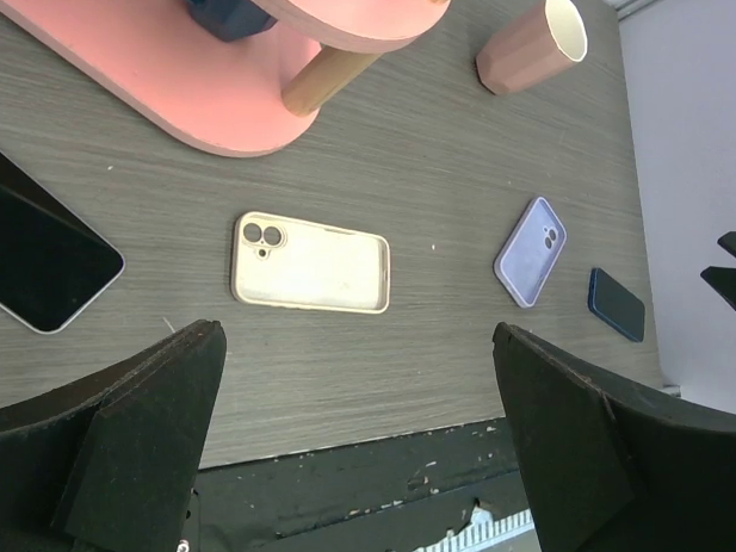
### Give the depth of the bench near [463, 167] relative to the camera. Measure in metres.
The bench near [463, 167] sits about 0.551 m away.

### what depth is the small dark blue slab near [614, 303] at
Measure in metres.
Close to 0.706 m.

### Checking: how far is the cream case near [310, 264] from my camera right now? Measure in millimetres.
Depth: 414 mm.

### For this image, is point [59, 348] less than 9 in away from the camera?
no

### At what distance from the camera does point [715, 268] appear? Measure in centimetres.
46.2 cm, roughly.

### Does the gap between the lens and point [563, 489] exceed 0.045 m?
yes

